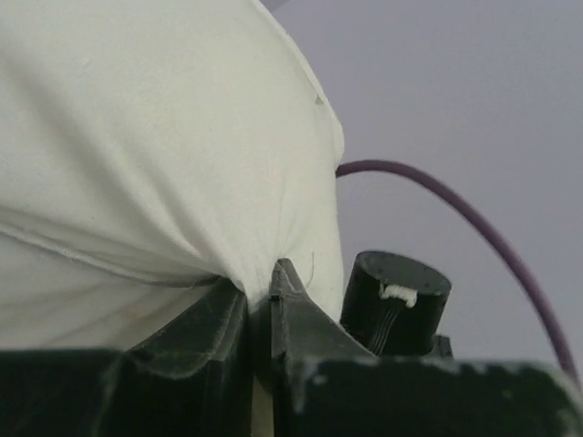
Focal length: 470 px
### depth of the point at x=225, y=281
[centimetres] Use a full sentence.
The distance between the camera and the point at x=225, y=281 comes out to 11.5 centimetres.

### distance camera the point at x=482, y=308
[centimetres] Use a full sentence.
Looking through the camera, the point at x=482, y=308 is about 63.2 centimetres away.

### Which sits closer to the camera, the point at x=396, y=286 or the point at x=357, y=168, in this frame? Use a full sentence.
Of the point at x=396, y=286 and the point at x=357, y=168, the lower depth value goes to the point at x=396, y=286.

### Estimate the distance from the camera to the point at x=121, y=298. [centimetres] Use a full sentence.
The z-distance from the camera to the point at x=121, y=298 is 12.5 centimetres.

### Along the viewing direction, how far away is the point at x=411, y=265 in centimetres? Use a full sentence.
The distance between the lens and the point at x=411, y=265 is 27.4 centimetres.

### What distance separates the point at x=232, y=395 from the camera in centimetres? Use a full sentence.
Relative to the camera, the point at x=232, y=395 sits at a depth of 7.8 centimetres.

